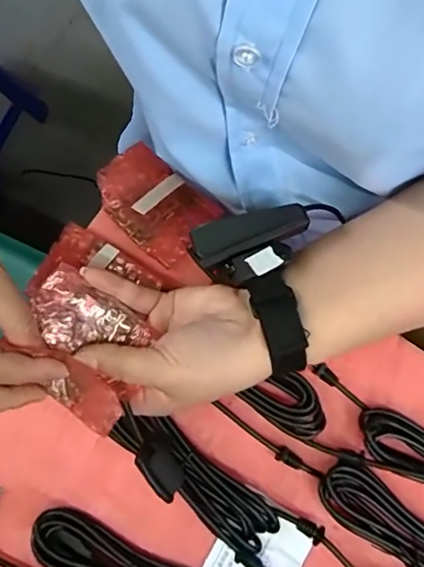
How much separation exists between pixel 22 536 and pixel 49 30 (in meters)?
1.381

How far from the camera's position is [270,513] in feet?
1.172

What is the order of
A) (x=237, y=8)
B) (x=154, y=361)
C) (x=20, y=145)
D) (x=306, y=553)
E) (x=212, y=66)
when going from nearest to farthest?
(x=237, y=8) → (x=212, y=66) → (x=154, y=361) → (x=306, y=553) → (x=20, y=145)

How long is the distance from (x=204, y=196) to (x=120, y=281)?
0.135m

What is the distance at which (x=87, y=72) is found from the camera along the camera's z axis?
4.805 feet

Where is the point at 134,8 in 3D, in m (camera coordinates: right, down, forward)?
(-0.032, -0.113, 0.190)

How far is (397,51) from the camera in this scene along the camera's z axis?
0.530 feet

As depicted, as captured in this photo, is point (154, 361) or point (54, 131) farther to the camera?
point (54, 131)

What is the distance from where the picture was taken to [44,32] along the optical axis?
4.362 feet

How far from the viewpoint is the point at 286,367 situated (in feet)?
0.971

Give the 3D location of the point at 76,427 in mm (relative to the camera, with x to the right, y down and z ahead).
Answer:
(-100, 104, 371)

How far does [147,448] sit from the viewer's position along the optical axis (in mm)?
329

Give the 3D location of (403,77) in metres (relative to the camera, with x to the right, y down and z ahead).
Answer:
(0.068, -0.073, 0.168)

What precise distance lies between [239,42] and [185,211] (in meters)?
0.218

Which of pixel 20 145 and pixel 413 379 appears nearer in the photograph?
pixel 413 379

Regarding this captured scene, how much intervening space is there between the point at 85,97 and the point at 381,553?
1.442 meters

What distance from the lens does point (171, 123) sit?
0.886ft

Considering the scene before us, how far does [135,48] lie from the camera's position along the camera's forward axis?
0.219 meters

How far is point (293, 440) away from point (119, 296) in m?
0.174

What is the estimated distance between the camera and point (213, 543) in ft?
1.217

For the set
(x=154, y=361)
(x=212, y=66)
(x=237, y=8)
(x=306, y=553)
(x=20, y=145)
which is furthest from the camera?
(x=20, y=145)

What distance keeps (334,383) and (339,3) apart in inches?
11.26
